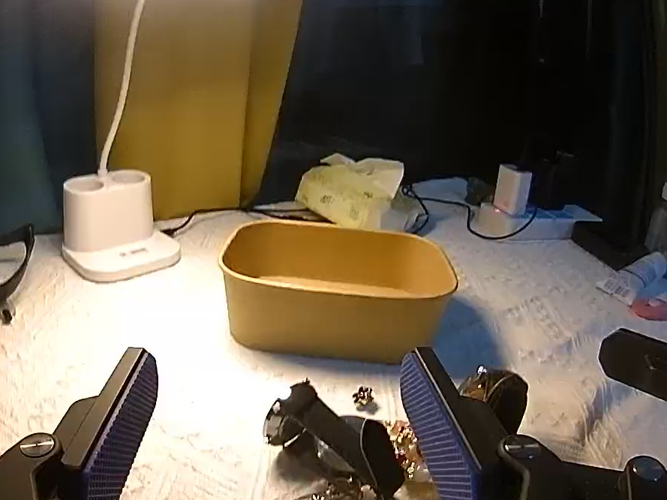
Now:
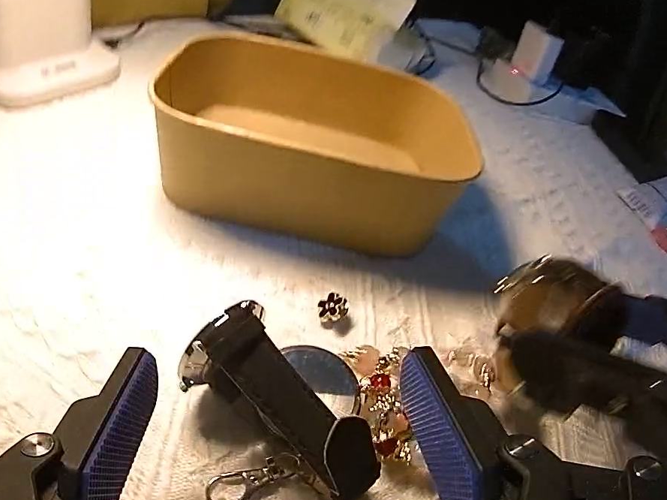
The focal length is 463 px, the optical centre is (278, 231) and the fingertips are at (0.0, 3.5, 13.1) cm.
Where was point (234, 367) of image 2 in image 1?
[299, 417]
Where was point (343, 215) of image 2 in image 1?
[364, 337]
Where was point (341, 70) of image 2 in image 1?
[352, 237]
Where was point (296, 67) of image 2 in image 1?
[319, 240]
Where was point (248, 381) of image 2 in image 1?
[309, 424]
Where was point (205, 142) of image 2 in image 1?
[260, 293]
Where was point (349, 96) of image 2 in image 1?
[361, 256]
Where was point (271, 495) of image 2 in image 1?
out of view
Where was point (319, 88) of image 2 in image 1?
[338, 253]
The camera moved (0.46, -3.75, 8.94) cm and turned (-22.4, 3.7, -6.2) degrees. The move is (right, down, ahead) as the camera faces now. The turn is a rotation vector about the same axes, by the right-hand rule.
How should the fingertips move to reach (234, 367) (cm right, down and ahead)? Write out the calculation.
In image 1: (299, 417)
Lens distortion: too large to triangulate
Depth ~ 13.0 cm
Right of the camera = (x - centre x) * depth / focal length = (234 - 278) * 13.0 / 463 = -1.2 cm
Down from the camera = (y - centre y) * depth / focal length = (367 - 231) * 13.0 / 463 = 3.8 cm
Offset = (right, down, depth) - fingertips = (-1.2, 3.8, 13.0) - (0.0, 3.5, 13.1) = (-1.2, 0.3, -0.1) cm
Between the fingers? yes
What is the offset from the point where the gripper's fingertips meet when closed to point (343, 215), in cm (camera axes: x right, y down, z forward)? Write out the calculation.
In image 1: (364, 337)
Lens distortion: small
With the camera's turn undone = (364, 337) rotated by (22.4, -3.7, 6.2) degrees = (330, 161)
Shift in y = 161 - 215 = -54 px
Pixels from centre = 161 - 231 = -70 px
Depth = (focal length * move down - pixels from centre * move ahead) / shift = (463 * (-3.75) - (-70) * 8.94) / (-54) = (-1736.25 - (-625.8)) / (-54) = -1110.45 / (-54) = 20.6 cm
Right of the camera = (x - centre x) * depth / focal length = (343 - 278) * 20.6 / 463 = 2.9 cm
Down from the camera = (y - centre y) * depth / focal length = (215 - 231) * 20.6 / 463 = -0.7 cm
Offset = (right, down, depth) - fingertips = (2.9, -0.7, 20.6) - (0.0, 3.5, 13.1) = (2.9, -4.2, 7.5) cm
Between the fingers? no
